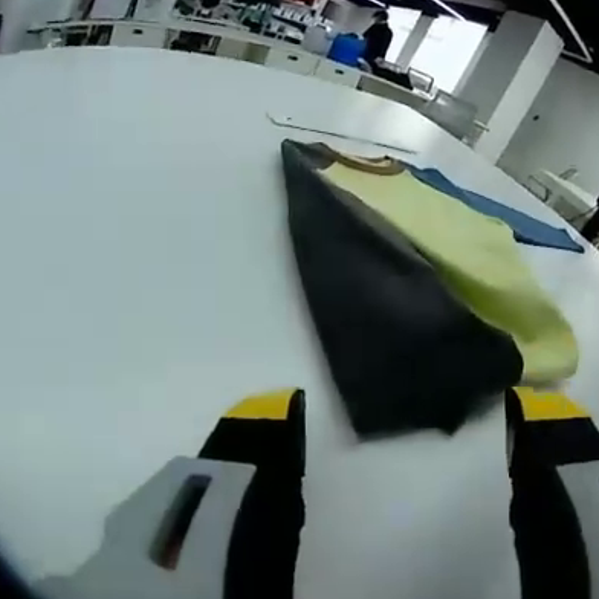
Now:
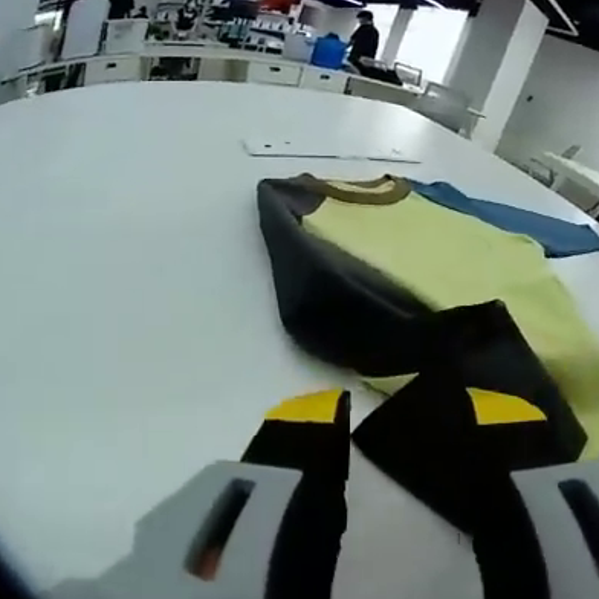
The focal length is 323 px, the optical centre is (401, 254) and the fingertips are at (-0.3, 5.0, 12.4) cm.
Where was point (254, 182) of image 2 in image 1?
[278, 143]
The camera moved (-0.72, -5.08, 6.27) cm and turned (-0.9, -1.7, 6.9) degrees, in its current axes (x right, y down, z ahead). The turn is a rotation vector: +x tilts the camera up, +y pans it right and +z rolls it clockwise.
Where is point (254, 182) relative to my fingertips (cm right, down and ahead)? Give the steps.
Match in image 1: (278, 143)
Lens distortion: too large to triangulate
Depth by eye ~ 29.4 cm
Right of the camera ~ -14.7 cm
Down from the camera ~ -7.2 cm
From the fingertips = (right, down, depth) - fingertips = (-14.7, -7.2, 29.4) - (-0.3, 5.0, 12.4) = (-14.4, -12.2, 17.0) cm
Between the fingers? no
